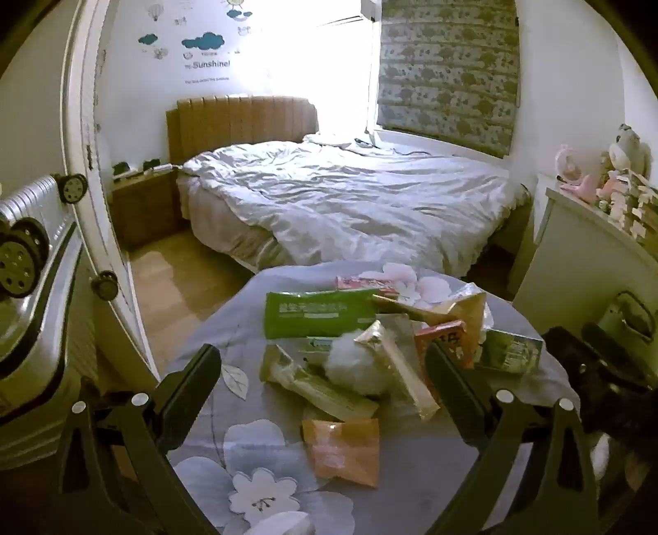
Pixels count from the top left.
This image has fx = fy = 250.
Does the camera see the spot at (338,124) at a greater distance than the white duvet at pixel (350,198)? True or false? true
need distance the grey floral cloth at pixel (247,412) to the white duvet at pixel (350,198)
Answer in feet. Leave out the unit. 3.0
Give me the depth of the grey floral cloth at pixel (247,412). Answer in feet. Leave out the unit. 0.7
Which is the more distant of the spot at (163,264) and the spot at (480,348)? spot at (163,264)
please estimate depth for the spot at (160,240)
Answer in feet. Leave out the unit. 5.4
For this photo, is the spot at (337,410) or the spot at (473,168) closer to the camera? spot at (337,410)
